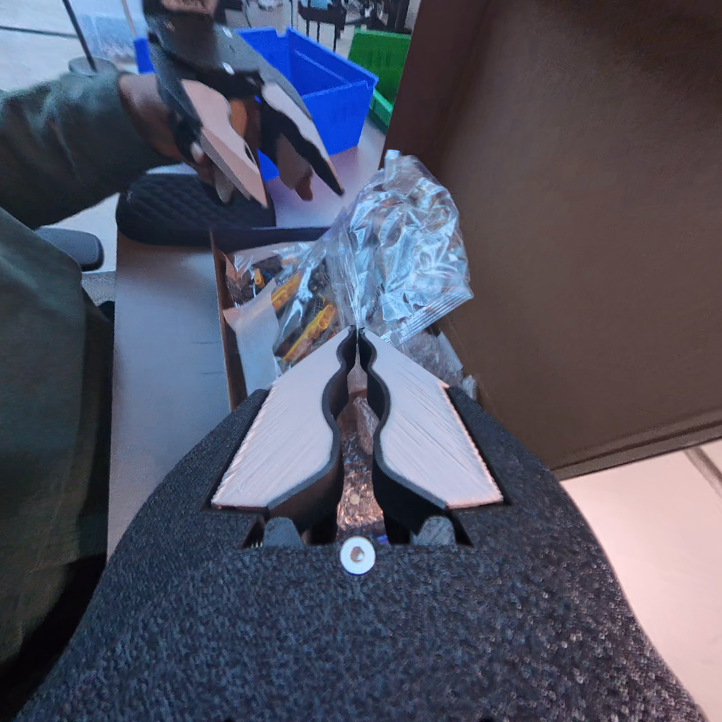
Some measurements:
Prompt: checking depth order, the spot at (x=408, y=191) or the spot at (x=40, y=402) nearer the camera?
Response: Looks like the spot at (x=408, y=191).

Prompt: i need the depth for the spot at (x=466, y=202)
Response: Roughly 28.4 centimetres from the viewpoint.

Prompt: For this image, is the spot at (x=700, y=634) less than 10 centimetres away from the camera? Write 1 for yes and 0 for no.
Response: 0

